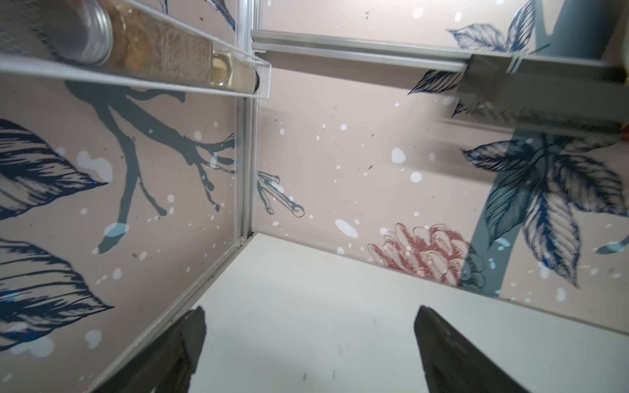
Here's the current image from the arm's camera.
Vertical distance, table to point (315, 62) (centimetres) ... 38
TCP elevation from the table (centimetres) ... 23
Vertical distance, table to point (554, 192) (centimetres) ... 22
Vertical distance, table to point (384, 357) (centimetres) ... 0
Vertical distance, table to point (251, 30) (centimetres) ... 42
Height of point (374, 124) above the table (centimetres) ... 29
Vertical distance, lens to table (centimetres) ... 32
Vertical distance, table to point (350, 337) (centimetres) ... 0
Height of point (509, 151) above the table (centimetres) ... 28
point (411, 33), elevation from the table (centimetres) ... 44
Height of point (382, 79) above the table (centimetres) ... 37
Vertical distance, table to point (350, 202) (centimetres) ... 11
